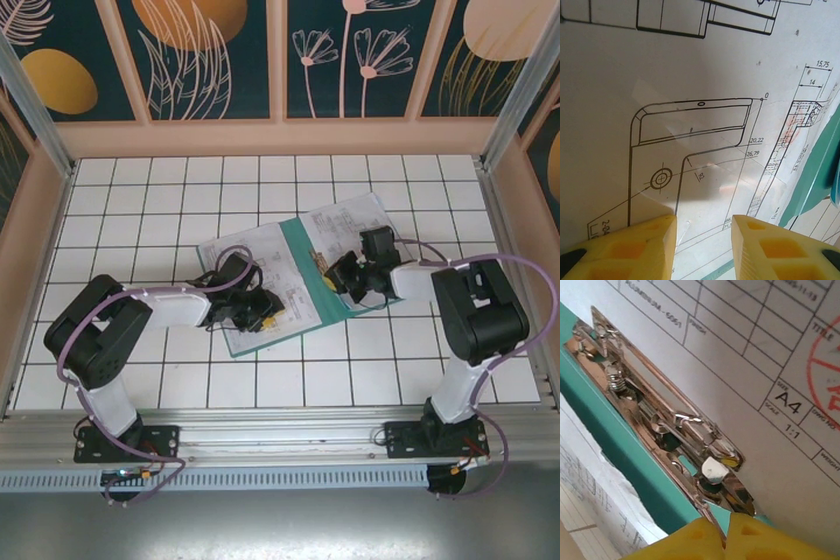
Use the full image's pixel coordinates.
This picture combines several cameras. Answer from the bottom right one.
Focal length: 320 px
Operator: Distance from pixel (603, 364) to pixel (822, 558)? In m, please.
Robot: around 0.102 m
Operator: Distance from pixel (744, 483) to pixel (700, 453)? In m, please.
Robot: around 0.018 m
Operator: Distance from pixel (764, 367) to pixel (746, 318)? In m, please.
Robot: around 0.011 m
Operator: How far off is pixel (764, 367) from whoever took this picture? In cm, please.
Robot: around 6.7 cm
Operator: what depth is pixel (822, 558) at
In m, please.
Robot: around 0.064 m
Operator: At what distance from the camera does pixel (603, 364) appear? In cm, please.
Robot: around 12.6 cm
